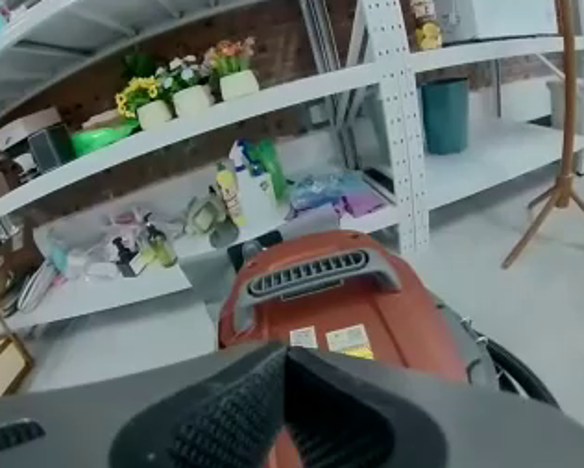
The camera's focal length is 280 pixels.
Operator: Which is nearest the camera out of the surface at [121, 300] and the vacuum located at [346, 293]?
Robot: The vacuum located at [346, 293]
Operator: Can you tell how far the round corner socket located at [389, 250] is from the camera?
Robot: Not in frame
